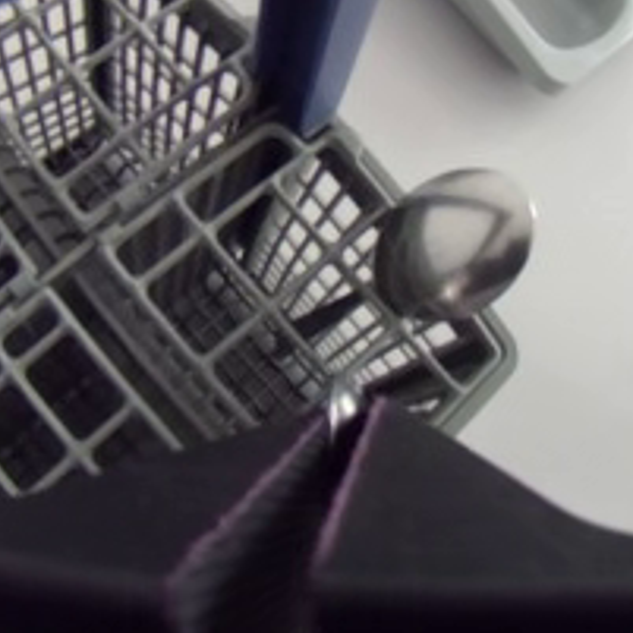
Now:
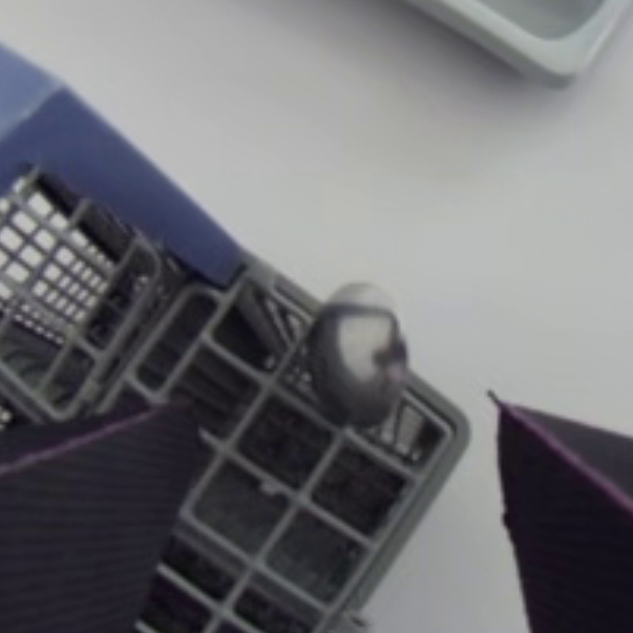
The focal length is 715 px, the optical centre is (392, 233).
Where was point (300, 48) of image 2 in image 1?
out of view
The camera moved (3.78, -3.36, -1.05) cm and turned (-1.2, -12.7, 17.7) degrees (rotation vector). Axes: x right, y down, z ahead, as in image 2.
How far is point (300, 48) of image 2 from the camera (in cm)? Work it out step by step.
Same point in image 1: out of view, so can't triangulate
Depth by eye ≈ 32.3 cm
